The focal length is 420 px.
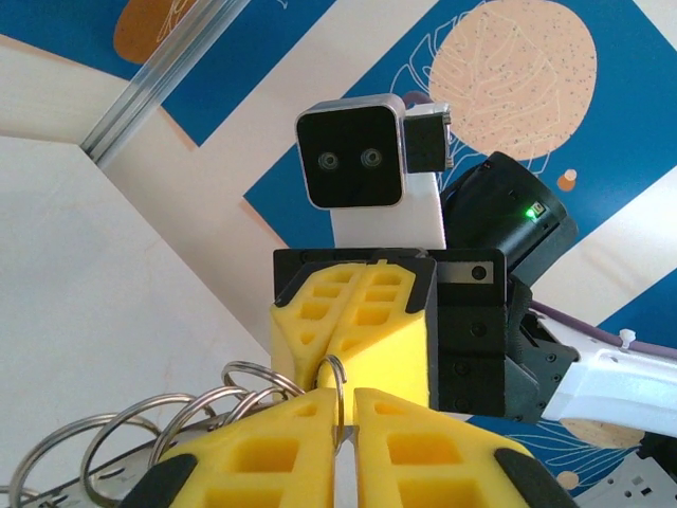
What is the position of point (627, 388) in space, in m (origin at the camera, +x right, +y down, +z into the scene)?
(0.200, 0.094, 0.286)

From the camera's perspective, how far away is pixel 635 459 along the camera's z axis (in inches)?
14.77

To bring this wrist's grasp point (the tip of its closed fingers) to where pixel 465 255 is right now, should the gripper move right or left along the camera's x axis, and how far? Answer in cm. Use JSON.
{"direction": "right", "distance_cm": 5.2}

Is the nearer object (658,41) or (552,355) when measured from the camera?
(552,355)

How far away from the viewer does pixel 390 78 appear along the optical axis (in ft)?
2.11

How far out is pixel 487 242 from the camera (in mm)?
231

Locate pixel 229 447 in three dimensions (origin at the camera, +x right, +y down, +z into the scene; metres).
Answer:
(-0.018, 0.031, 0.067)

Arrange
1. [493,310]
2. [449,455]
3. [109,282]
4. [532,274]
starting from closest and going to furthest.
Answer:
[449,455], [493,310], [532,274], [109,282]

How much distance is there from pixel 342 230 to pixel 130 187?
0.66 m

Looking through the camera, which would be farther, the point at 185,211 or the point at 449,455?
the point at 185,211

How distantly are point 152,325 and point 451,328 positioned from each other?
1.443ft

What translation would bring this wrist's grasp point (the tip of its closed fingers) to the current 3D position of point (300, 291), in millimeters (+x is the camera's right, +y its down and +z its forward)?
(-15, -22, 52)

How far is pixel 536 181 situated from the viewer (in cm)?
22.6

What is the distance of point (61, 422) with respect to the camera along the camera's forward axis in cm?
34.5

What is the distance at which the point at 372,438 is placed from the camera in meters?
0.07

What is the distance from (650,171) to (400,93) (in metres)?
0.39

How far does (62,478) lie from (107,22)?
20.94 inches

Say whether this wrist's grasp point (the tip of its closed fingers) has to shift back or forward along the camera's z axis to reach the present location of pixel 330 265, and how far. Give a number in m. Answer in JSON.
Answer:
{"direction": "forward", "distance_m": 0.072}

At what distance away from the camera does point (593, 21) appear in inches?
23.31

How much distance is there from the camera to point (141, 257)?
58.8 centimetres

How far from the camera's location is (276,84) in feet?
2.19

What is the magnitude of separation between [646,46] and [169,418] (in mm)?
789

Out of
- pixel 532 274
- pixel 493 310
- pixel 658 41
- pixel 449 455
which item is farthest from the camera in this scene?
pixel 658 41

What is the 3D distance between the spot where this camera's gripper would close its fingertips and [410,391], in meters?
0.03

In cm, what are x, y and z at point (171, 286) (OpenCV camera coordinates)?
(-24.0, 4.7, 59.6)

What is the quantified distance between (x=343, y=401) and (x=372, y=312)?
0.03 meters

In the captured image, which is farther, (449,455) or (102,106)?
(102,106)
